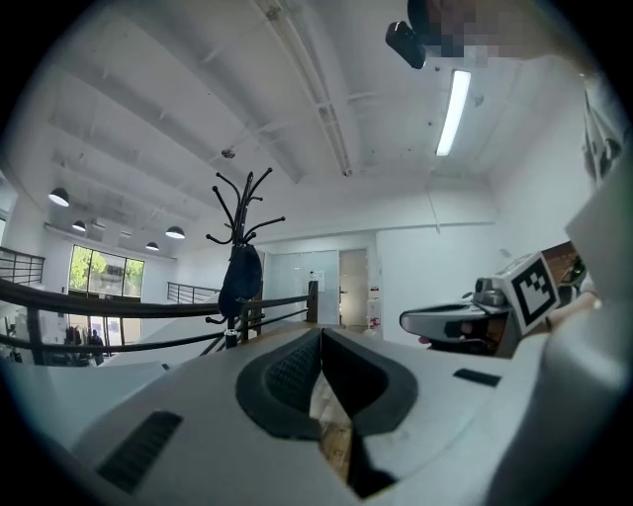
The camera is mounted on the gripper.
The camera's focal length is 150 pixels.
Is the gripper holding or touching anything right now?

I can't tell for sure, but something light brown shows in the gap between its dark jaws.

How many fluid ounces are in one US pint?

There are 16 US fluid ounces in one US pint.

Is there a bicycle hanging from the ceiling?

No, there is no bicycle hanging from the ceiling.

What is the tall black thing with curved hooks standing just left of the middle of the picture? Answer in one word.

Rack

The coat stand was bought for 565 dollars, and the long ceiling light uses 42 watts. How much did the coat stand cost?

565 dollars

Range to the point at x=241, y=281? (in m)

0.51 meters

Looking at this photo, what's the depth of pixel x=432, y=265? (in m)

2.21 meters

